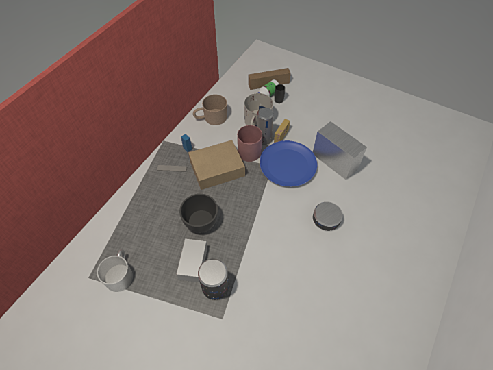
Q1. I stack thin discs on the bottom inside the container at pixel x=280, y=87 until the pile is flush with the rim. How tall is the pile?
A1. 5.6 centimetres

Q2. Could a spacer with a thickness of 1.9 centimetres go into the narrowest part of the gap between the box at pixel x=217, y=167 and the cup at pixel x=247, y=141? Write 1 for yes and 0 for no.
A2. 0

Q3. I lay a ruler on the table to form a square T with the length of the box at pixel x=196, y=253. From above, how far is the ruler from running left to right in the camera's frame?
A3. 8 deg

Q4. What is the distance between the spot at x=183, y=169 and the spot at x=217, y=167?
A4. 12.7 centimetres

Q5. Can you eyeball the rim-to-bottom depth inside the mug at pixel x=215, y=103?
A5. 6.7 centimetres

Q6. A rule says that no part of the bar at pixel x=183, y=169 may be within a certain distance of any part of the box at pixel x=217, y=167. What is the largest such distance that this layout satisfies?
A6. 1.6 centimetres

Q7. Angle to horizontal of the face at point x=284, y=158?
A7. 0 deg

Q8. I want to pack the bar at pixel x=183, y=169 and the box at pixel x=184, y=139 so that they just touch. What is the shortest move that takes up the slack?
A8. 6.1 centimetres

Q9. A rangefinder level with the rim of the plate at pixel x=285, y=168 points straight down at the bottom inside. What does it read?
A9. 1.4 centimetres

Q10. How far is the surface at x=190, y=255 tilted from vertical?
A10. 90 deg

